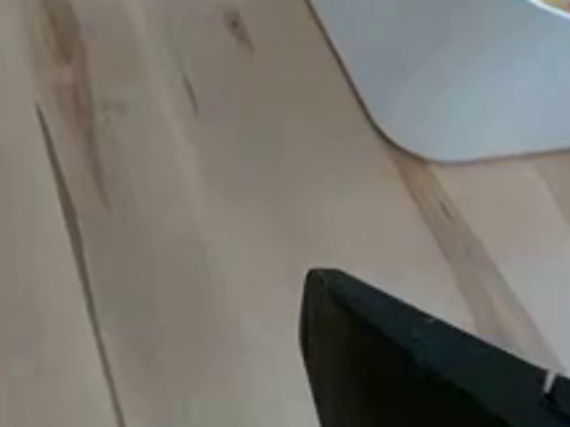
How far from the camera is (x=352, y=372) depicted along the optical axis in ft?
0.320

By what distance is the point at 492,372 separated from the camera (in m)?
0.084

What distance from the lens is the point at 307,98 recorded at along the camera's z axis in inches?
12.72

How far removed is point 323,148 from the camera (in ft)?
1.027

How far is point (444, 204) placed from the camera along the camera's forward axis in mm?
318

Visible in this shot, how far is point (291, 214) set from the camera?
0.958 feet

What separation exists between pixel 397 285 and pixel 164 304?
0.078m

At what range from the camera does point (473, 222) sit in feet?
1.043

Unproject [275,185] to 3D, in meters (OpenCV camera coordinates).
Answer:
(-0.005, -0.009, 0.297)

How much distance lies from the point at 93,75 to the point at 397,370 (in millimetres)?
228

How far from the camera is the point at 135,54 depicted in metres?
0.306

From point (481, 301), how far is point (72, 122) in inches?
5.68

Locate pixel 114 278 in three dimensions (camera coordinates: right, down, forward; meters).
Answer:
(-0.051, 0.019, 0.255)

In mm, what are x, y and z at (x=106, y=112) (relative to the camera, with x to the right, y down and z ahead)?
(-61, -35, 288)

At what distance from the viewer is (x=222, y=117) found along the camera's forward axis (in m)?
0.304

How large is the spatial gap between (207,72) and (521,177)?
11.9cm
